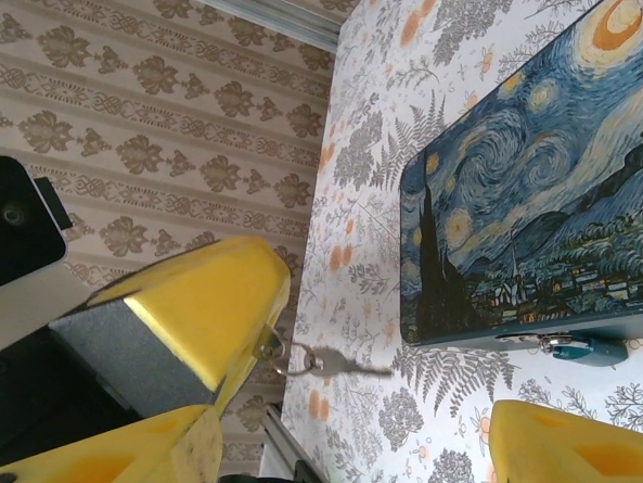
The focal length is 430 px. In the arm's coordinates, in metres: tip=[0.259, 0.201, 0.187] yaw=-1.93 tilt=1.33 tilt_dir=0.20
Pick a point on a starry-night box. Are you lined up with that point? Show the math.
Starry-night box: pixel (542, 185)
Going straight down, the gripper lands: right of the image
Gap right in the image ~ -0.004 m
Gap up in the image ~ 0.102 m
Image right, in the arm's axes = (cos(yaw), sin(yaw)) = (cos(-1.93), sin(-1.93)) = (-0.352, -0.936)
Image up, in the arm's axes = (-sin(yaw), cos(yaw)) = (0.936, -0.352)
Move = gap right * image right + gap up * image up = -0.004 * (-0.352, -0.936) + 0.102 * (0.936, -0.352) = (0.097, -0.032) m
Target = tip + move = (0.259, 0.201) + (0.097, -0.032) = (0.356, 0.169) m
Distance to move = sqrt(0.097**2 + (-0.032)**2) = 0.102 m
Lined up (within 0.02 m)? 0.102 >= 0.02, so no
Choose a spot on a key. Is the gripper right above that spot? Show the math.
Key: pixel (349, 368)
Going straight down, the gripper lands: right of the image
Gap right in the image ~ -0.363 m
Gap up in the image ~ 0.124 m
Image right, in the arm's axes = (cos(yaw), sin(yaw)) = (cos(-1.93), sin(-1.93)) = (-0.352, -0.936)
Image up, in the arm's axes = (-sin(yaw), cos(yaw)) = (0.936, -0.352)
Move = gap right * image right + gap up * image up = -0.363 * (-0.352, -0.936) + 0.124 * (0.936, -0.352) = (0.244, 0.296) m
Target = tip + move = (0.259, 0.201) + (0.244, 0.296) = (0.503, 0.497) m
Distance to move = sqrt(0.244**2 + 0.296**2) = 0.384 m
Lined up (within 0.02 m)? 0.384 >= 0.02, so no
